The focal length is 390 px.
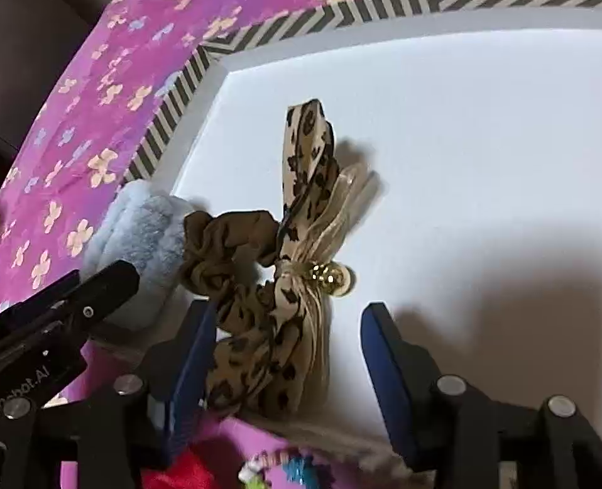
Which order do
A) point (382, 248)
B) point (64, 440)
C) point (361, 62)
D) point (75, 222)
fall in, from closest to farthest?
point (64, 440) < point (382, 248) < point (361, 62) < point (75, 222)

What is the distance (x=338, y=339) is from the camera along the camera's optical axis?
0.158 meters

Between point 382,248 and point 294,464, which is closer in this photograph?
point 294,464

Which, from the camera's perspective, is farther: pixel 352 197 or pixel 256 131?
pixel 256 131

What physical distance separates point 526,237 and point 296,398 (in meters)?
0.109

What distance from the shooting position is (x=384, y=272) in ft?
0.526

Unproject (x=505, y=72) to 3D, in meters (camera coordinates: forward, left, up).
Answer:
(0.167, -0.109, 0.087)

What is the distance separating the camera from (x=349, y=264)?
169mm

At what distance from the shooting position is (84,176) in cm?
34.7

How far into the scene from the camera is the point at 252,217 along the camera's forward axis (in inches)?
6.64

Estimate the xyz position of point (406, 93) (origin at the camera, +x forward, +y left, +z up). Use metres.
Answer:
(0.192, -0.058, 0.081)

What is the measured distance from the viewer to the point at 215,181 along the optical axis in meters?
0.236

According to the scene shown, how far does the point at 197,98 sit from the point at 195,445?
23.1 cm

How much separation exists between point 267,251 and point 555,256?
0.393ft

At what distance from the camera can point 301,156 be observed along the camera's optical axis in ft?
0.527

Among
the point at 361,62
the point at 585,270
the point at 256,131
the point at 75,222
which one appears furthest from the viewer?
the point at 75,222

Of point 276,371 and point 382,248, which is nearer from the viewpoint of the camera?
point 276,371

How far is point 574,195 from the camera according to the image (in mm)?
130

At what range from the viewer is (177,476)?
5.36 inches

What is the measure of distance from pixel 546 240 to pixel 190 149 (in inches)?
9.06

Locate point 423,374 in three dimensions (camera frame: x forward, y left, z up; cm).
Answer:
(8.6, -2.9, -3.1)

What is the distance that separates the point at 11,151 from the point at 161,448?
130.7cm

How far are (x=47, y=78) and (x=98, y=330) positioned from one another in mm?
1245
